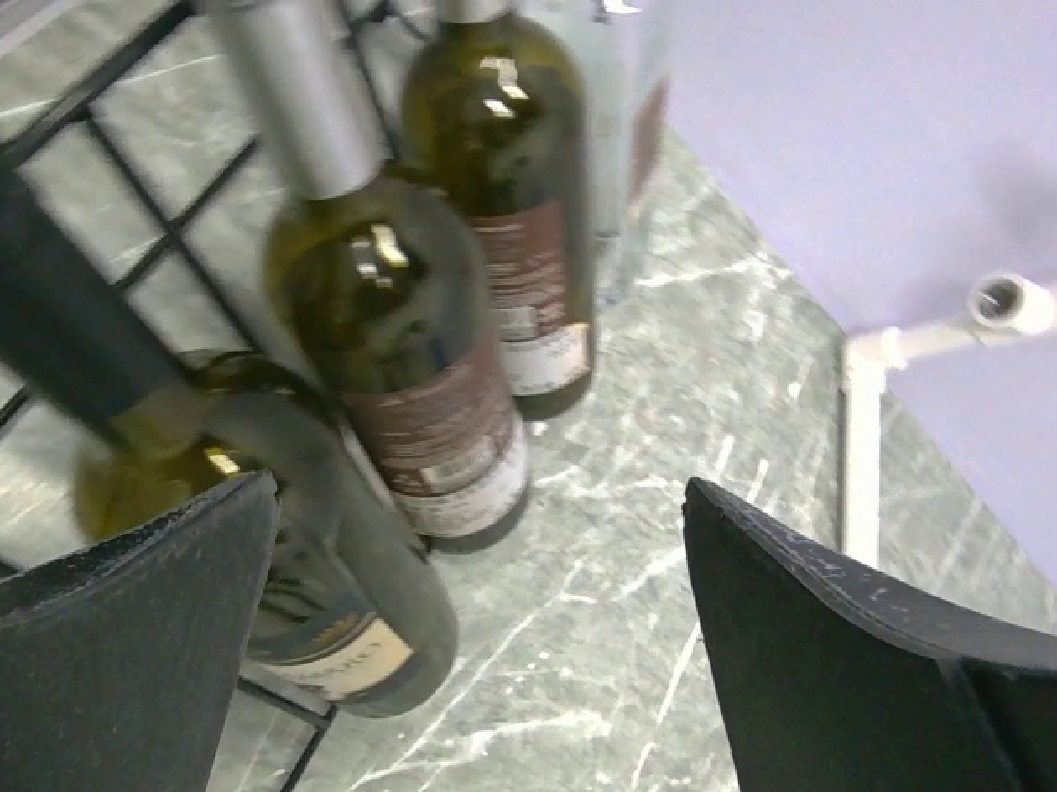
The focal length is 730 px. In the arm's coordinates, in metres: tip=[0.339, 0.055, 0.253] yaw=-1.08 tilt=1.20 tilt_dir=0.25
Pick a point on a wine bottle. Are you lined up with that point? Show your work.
Wine bottle: at (492, 96)
Spot straight below the gripper: (349, 518)
Error right in the image ≈ 0.035 m
Error up in the image ≈ 0.146 m
Image right, in the arm's axes = (cos(yaw), sin(yaw)) = (cos(-1.08), sin(-1.08)) = (0.471, -0.882)
Image up, in the arm's axes = (-sin(yaw), cos(yaw)) = (0.882, 0.471)
Move = error right * image right + error up * image up = 0.035 * (0.471, -0.882) + 0.146 * (0.882, 0.471) = (0.145, 0.038) m
Target = tip + move = (0.339, 0.055) + (0.145, 0.038) = (0.484, 0.093) m
Distance to move = sqrt(0.145^2 + 0.038^2) = 0.150 m
Lined up (within 0.02 m)? 0.150 >= 0.02, so no
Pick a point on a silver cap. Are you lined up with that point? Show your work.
Silver cap: at (304, 101)
Spot straight below the gripper: (349, 518)
Error right in the image ≈ -0.037 m
Error up in the image ≈ 0.094 m
Image right, in the arm's axes = (cos(yaw), sin(yaw)) = (cos(-1.08), sin(-1.08)) = (0.471, -0.882)
Image up, in the arm's axes = (-sin(yaw), cos(yaw)) = (0.882, 0.471)
Move = error right * image right + error up * image up = -0.037 * (0.471, -0.882) + 0.094 * (0.882, 0.471) = (0.065, 0.077) m
Target = tip + move = (0.339, 0.055) + (0.065, 0.077) = (0.404, 0.132) m
Distance to move = sqrt(0.065^2 + 0.077^2) = 0.101 m
Lined up (within 0.02 m)? 0.101 >= 0.02, so no
